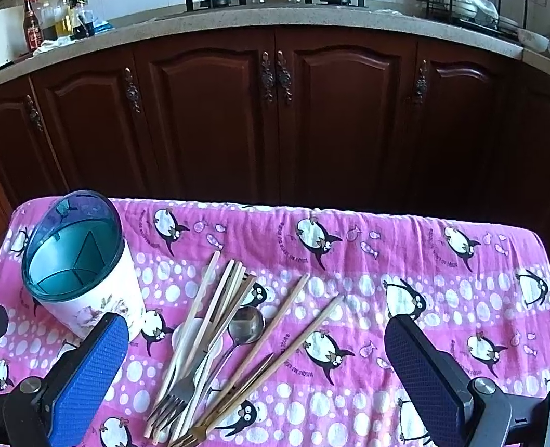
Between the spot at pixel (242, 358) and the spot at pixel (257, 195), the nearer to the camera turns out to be the spot at pixel (242, 358).
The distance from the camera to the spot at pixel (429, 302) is 13.5in.
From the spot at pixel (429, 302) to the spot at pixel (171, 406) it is 11.9in.
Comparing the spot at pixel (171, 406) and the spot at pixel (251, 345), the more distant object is the spot at pixel (251, 345).
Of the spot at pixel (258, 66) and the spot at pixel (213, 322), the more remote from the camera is the spot at pixel (258, 66).
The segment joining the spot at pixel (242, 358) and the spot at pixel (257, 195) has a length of 31.6in.
